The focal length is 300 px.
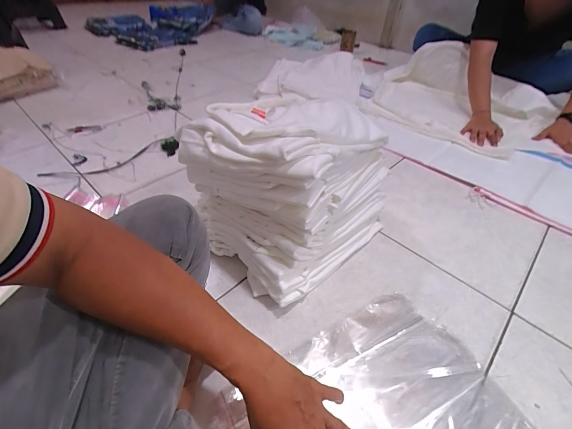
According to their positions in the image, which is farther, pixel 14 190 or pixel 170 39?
pixel 170 39

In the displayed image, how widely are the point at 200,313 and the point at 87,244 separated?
123 mm

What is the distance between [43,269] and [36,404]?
124mm

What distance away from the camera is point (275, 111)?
0.509m

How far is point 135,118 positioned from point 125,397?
0.998 meters

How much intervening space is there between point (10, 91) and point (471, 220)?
160.0 centimetres

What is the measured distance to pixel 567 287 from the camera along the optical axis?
60.5cm

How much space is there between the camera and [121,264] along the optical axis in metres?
0.283

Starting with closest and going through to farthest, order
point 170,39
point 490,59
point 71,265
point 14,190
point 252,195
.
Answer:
1. point 14,190
2. point 71,265
3. point 252,195
4. point 490,59
5. point 170,39

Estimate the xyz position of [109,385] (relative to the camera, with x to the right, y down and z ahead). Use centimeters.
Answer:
(-18.0, 17.4, 30.6)

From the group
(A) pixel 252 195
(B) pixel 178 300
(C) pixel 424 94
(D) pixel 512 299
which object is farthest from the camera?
(C) pixel 424 94

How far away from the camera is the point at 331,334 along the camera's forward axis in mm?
511

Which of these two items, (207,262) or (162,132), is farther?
(162,132)

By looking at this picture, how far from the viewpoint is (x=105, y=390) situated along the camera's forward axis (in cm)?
30.6

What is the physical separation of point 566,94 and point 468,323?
1107 millimetres

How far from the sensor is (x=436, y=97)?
124.8 cm

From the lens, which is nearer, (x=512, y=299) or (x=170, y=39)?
(x=512, y=299)

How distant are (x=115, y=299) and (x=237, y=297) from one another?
291 mm

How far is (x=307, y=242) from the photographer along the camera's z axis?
490mm

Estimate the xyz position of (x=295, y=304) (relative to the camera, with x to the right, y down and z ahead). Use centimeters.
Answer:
(1.7, 16.4, 54.9)

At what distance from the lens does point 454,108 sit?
115.6cm

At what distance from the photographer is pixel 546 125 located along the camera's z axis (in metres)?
1.097

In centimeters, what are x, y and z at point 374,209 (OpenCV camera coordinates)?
(19.3, -1.2, 66.0)
